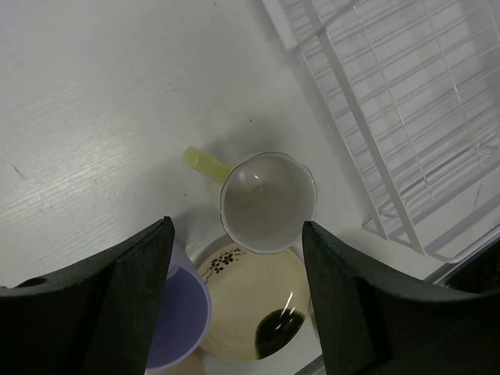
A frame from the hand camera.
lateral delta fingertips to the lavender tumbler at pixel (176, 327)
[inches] Left by 2.2 inches
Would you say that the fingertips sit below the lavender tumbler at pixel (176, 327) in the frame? No
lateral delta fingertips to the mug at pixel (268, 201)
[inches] Right by 1.0 inches
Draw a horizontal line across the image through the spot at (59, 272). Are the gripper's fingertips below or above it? Above
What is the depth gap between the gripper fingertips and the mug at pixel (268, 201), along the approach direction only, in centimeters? Roughly 12.5 centimeters
